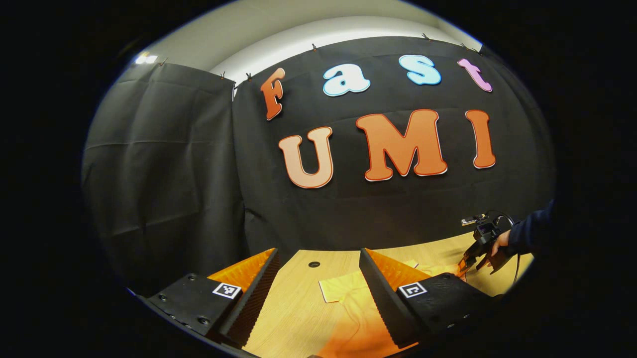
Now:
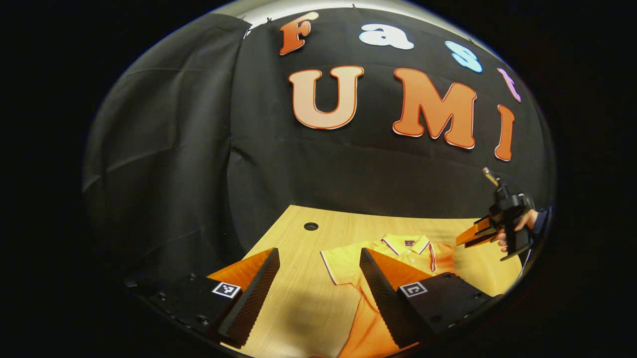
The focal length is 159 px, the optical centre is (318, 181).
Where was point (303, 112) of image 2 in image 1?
[296, 176]
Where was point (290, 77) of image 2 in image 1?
[279, 144]
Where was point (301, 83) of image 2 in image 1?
[288, 149]
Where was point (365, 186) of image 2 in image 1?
[355, 228]
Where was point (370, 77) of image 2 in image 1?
[338, 134]
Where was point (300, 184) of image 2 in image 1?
[304, 233]
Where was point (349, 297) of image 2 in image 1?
[335, 313]
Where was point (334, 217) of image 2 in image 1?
[334, 255]
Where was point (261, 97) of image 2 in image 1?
[260, 166]
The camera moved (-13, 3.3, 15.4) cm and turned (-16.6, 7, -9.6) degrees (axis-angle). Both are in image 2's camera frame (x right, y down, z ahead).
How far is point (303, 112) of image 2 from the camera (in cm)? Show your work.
Match in image 1: (296, 176)
Lens distortion: too large to triangulate
Depth ≈ 58.2 cm
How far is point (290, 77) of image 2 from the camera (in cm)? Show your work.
Match in image 1: (279, 144)
Lens distortion: too large to triangulate
Depth ≈ 53.7 cm
